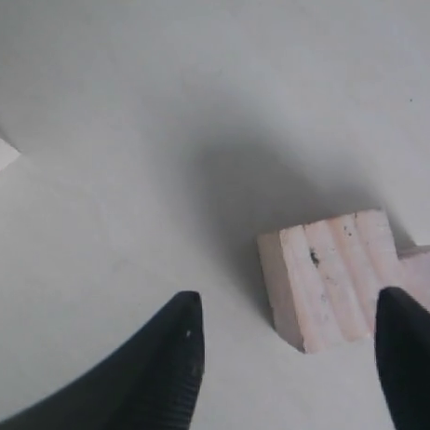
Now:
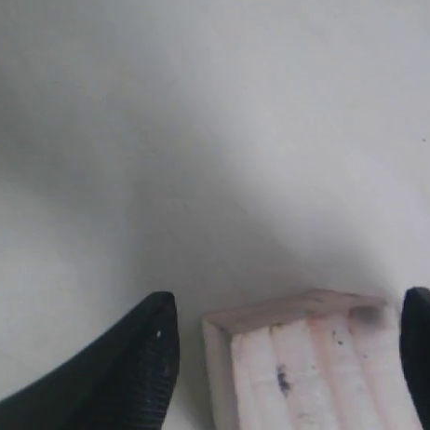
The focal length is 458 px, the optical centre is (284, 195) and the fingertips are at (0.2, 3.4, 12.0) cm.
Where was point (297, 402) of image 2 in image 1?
[324, 271]
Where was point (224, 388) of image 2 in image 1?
[275, 265]
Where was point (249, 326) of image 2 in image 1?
[289, 226]
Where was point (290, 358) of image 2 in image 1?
[317, 243]
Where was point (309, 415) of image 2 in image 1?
[333, 279]
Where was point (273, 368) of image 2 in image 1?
[307, 249]
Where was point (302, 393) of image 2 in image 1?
[327, 265]
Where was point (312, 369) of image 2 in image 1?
[332, 250]
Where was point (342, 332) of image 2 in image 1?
[350, 227]
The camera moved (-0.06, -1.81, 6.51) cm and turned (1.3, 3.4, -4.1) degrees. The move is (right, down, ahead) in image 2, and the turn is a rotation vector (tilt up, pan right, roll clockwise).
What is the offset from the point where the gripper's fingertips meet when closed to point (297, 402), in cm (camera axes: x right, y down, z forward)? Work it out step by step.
In image 1: (324, 271)
Lens distortion: small
With the camera's turn undone = (324, 271) rotated by (-1.3, -3.4, 4.1) degrees = (291, 283)
Parallax in y = 283 − 402 = -119 px
Pixels from centre = 283 − 195 = 88 px
Depth = (focal length × move down − pixels from centre × move ahead) / parallax = (458 × (-1.81) − 88 × 6.51) / (-119) = (-828.98 − 572.88) / (-119) = -1401.86 / (-119) = 11.8 cm
Right of the camera = (x − centre x) × depth / focal length = (297 − 284) × 11.8 / 458 = 0.3 cm
Down from the camera = (y − centre y) × depth / focal length = (402 − 195) × 11.8 / 458 = 5.3 cm
From the fingertips = (right, down, depth) − fingertips = (0.3, 5.3, 11.8) − (0.2, 3.4, 12.0) = (0.1, 1.9, -0.2) cm
Would closing now pinch that exact spot? maybe
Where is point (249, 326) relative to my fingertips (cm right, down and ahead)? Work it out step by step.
In image 1: (289, 226)
Lens distortion: small
With the camera's turn undone = (289, 226) rotated by (-1.3, -3.4, 4.1) degrees = (259, 236)
Parallax in y = 236 − 326 = -90 px
Pixels from centre = 236 − 195 = 41 px
Depth = (focal length × move down − pixels from centre × move ahead) / parallax = (458 × (-1.81) − 41 × 6.51) / (-90) = (-828.98 − 266.91) / (-90) = -1095.89 / (-90) = 12.2 cm
Right of the camera = (x − centre x) × depth / focal length = (249 − 284) × 12.2 / 458 = -0.9 cm
Down from the camera = (y − centre y) × depth / focal length = (326 − 195) × 12.2 / 458 = 3.5 cm
From the fingertips = (right, down, depth) − fingertips = (-0.9, 3.5, 12.2) − (0.2, 3.4, 12.0) = (-1.1, 0.1, 0.2) cm
Would closing now pinch that exact spot? yes
